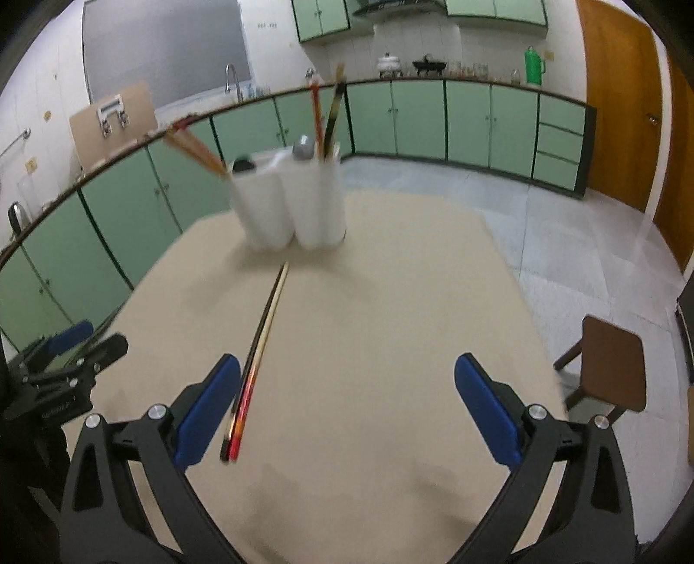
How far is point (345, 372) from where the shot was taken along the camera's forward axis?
0.699 ft

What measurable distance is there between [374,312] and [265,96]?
1832mm

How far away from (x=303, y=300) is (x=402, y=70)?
272.3 centimetres

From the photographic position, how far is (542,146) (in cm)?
135.6

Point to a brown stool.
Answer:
(607, 365)

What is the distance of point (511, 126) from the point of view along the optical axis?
142.4 centimetres

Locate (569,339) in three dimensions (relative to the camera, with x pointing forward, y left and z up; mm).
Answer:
(685, -785, -199)

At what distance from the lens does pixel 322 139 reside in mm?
245

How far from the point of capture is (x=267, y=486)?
0.475ft

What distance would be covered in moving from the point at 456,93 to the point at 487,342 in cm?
208.8

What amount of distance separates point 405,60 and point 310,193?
2621 mm

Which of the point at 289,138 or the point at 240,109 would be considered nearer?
the point at 240,109

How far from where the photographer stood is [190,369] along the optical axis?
9.02 inches

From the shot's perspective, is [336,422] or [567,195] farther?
[567,195]

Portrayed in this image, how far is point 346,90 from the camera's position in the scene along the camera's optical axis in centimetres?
197.7

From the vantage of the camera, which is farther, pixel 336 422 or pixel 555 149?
pixel 555 149

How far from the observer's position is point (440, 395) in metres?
0.185

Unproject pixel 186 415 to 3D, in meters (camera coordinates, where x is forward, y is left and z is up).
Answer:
(0.064, 0.050, -0.041)
